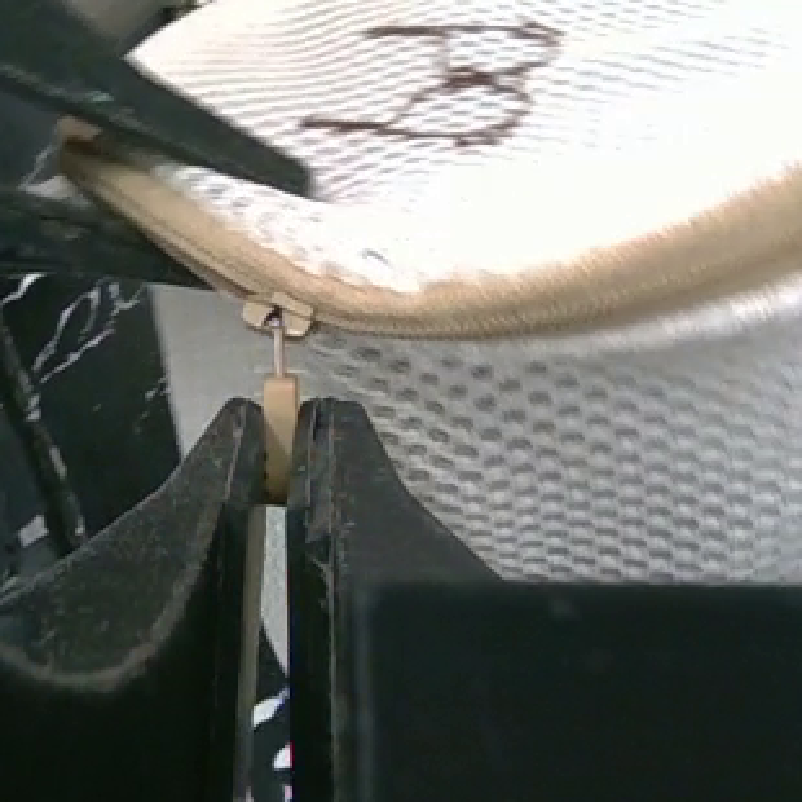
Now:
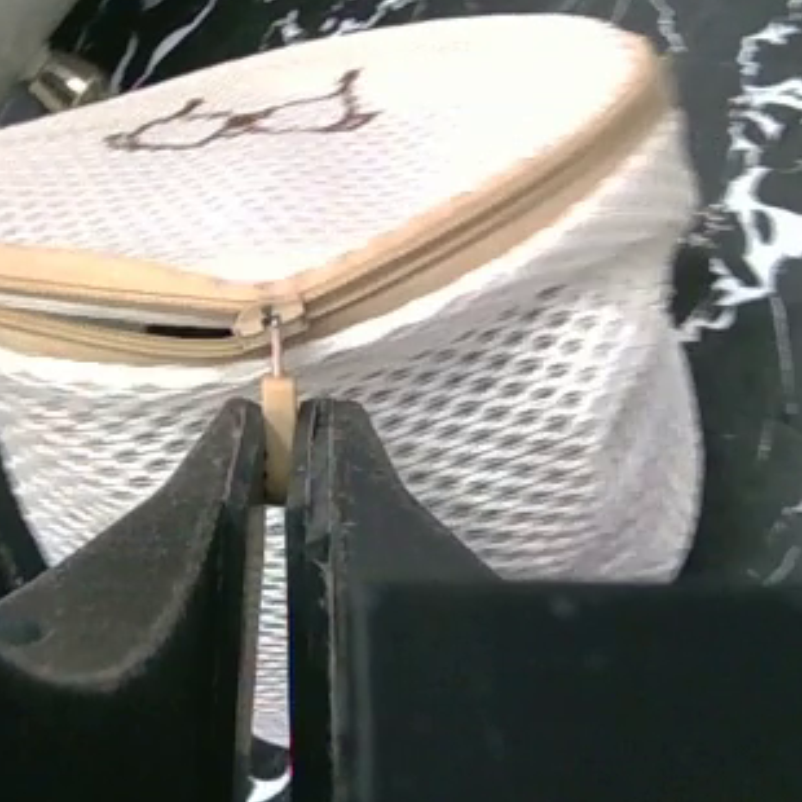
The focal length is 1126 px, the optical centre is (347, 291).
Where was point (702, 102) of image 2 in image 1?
out of view
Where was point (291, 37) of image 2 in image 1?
hidden
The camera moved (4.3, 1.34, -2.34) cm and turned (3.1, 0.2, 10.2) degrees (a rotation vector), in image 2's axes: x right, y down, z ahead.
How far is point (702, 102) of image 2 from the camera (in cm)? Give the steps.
Same point in image 1: out of view, so can't triangulate
Estimated depth: about 30.5 cm
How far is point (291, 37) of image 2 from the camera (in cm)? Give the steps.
Same point in image 1: hidden, so can't triangulate
Estimated depth: about 39.4 cm
